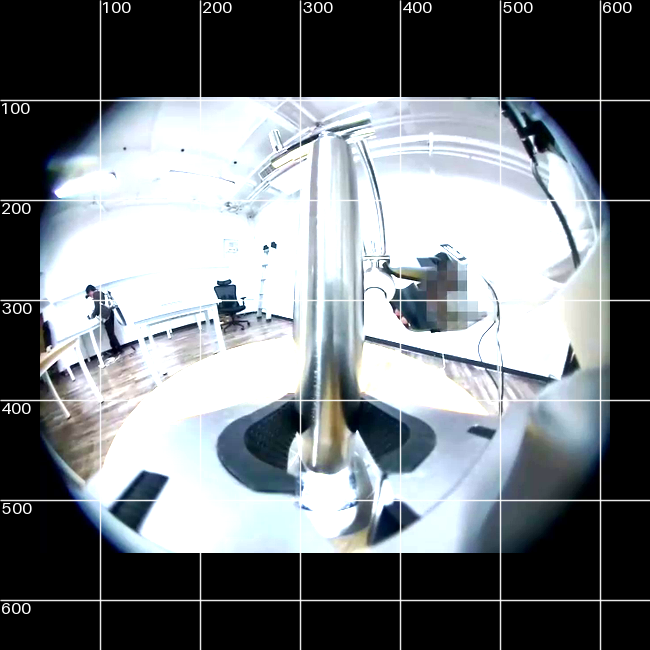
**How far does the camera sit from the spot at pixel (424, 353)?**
1.81 m

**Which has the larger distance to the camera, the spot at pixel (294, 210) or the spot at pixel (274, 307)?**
The spot at pixel (274, 307)

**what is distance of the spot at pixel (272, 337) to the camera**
2.26 m

